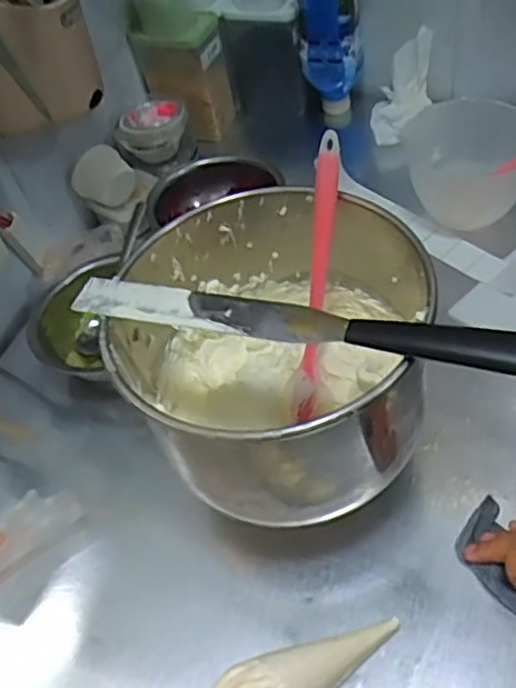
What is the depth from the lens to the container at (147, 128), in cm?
90.1
